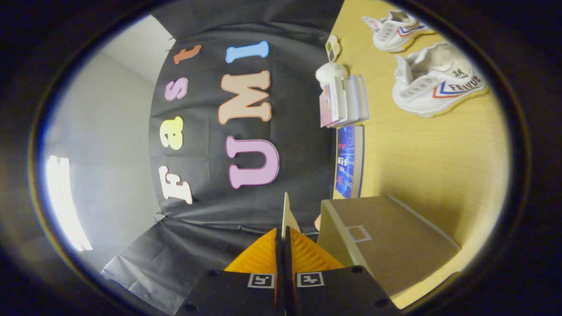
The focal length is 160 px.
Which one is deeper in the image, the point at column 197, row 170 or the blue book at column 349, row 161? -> The point at column 197, row 170 is further away.
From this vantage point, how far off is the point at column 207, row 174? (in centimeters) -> Roughly 90.8 centimeters from the viewpoint.
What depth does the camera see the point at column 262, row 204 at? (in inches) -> 35.7 inches or so.
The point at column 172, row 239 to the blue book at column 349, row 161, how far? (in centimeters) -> I get 118.0 centimeters.
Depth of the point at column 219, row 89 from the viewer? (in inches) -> Approximately 32.7 inches.
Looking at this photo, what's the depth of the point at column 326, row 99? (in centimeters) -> Roughly 53.9 centimeters.
